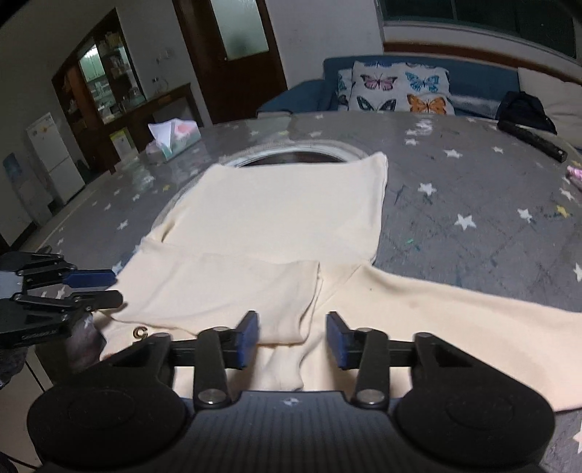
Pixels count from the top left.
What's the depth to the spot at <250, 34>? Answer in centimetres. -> 180.2 cm.
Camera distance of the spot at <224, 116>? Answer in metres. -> 2.392 m.
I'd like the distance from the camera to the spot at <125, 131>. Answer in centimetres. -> 339.2 cm.
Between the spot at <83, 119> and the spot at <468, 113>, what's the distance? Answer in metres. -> 4.824 m.
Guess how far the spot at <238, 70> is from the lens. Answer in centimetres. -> 203.8 cm.
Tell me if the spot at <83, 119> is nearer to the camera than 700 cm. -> Yes.
